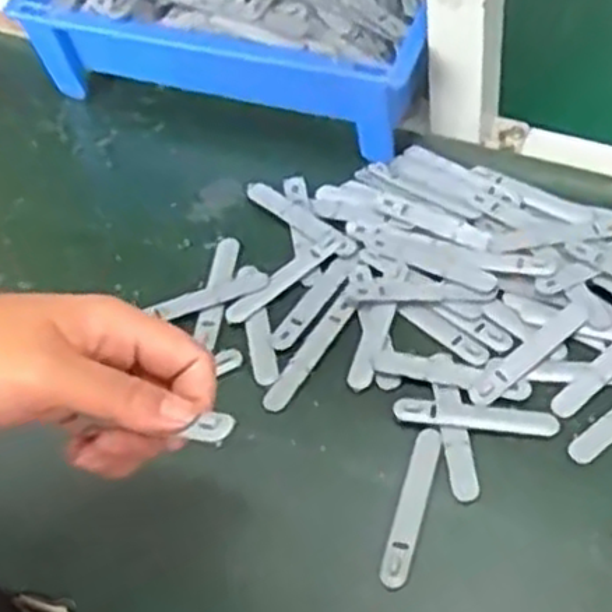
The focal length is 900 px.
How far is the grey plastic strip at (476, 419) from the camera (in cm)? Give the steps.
Edge pixels: (392, 409), (560, 425)
Actual span ~ 9.9 cm
Apparent span = sqrt((560 - 392)**2 + (425 - 409)**2) = 169 px
Distance = focal length * actual span / apparent span = 900 * 9.9 / 169 = 52.7 cm
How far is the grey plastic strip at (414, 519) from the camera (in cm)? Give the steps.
Edge pixels: (433, 429), (389, 590)
Actual span ~ 9.3 cm
Apparent span = sqrt((433 - 389)**2 + (590 - 429)**2) = 167 px
Distance = focal length * actual span / apparent span = 900 * 9.3 / 167 = 50.1 cm
